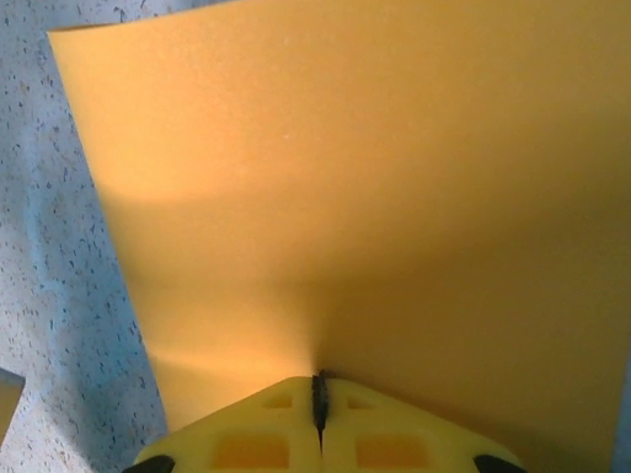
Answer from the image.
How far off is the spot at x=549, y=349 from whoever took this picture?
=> The camera is 2.7 inches from the spot at x=549, y=349.
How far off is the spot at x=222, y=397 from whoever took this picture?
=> The camera is 4.4 inches from the spot at x=222, y=397.
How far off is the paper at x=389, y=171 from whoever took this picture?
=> The camera is 2.9 inches from the paper at x=389, y=171.
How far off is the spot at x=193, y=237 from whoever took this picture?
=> The camera is 4.0 inches from the spot at x=193, y=237.
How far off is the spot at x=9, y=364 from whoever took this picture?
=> The camera is 8.5 inches from the spot at x=9, y=364.
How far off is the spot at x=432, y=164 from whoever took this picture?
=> The camera is 2.7 inches from the spot at x=432, y=164.
